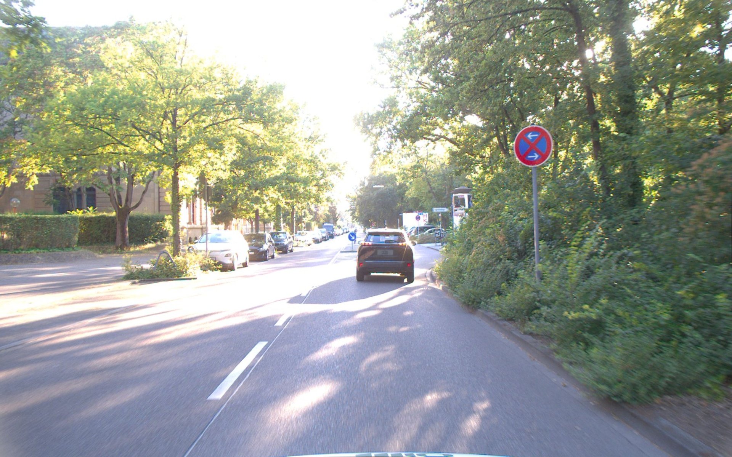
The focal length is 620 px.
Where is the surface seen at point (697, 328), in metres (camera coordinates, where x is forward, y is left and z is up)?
(5.80, -3.07, -0.93)

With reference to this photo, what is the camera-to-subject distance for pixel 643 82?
40.7ft

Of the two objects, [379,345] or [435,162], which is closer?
[379,345]

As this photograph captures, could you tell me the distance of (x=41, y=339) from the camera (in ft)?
30.3

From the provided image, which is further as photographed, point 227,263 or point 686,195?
point 227,263

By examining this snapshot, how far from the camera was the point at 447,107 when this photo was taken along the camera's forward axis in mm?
20229

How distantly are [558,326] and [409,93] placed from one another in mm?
28217

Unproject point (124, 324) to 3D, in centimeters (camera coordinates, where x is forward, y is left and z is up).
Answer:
(1035, 417, -160)

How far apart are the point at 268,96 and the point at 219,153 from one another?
2.47 meters

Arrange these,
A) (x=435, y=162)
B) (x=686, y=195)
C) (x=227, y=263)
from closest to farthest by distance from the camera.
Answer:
(x=686, y=195) < (x=227, y=263) < (x=435, y=162)

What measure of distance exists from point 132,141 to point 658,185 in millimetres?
20031

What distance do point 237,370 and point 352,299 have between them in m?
6.97

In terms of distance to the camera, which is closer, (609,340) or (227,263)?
(609,340)

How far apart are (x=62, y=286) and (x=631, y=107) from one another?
14872 mm

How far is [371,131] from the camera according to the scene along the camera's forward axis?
29851mm

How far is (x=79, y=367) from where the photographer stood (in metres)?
7.02

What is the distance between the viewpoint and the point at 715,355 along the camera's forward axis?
5297 millimetres

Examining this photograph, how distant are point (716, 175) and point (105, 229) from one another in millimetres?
42130

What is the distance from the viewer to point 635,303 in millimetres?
6167

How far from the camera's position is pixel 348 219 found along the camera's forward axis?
42.5 meters

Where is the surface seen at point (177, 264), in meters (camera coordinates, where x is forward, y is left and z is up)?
(20.54, 6.48, -1.27)

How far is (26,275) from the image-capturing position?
2121cm

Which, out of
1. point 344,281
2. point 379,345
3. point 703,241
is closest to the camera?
point 703,241
